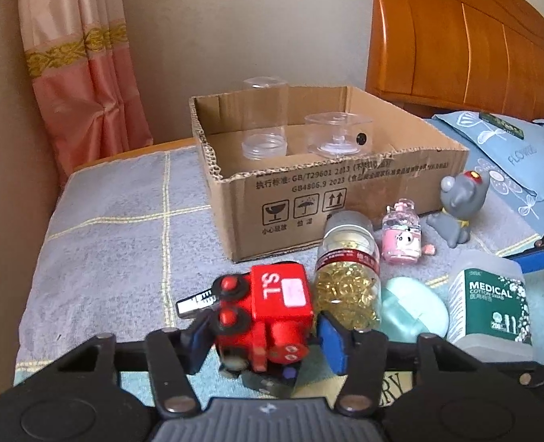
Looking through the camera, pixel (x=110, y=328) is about 0.18m away.
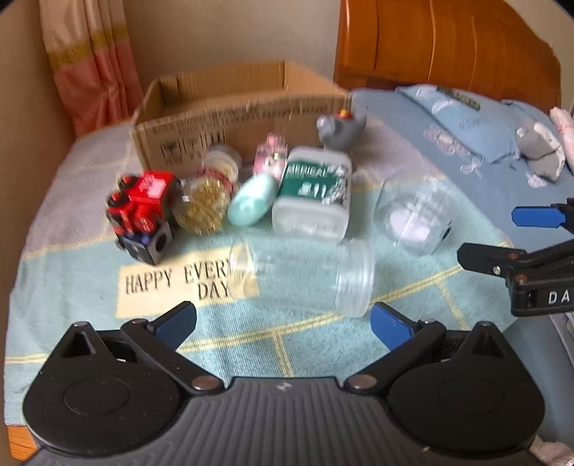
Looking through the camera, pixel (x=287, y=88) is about 0.46m away.
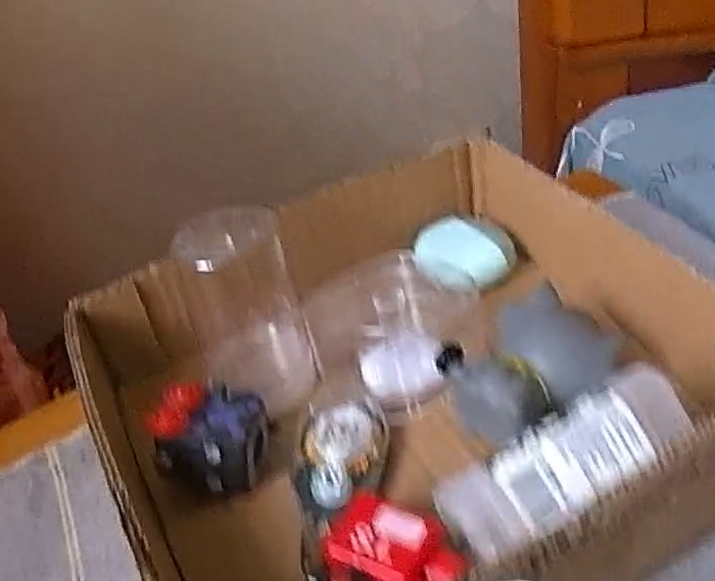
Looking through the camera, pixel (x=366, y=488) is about 0.31m away.
